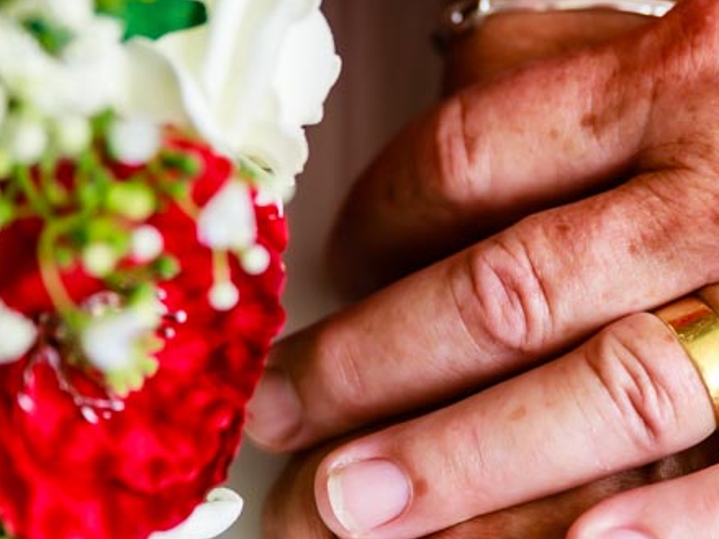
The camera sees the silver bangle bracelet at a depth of 482 mm.
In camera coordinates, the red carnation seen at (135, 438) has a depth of 322 mm.
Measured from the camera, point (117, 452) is 320 mm away.
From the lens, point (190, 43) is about 321 mm away.
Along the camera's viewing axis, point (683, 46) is 438 mm out.
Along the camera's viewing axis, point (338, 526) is 409 mm out.
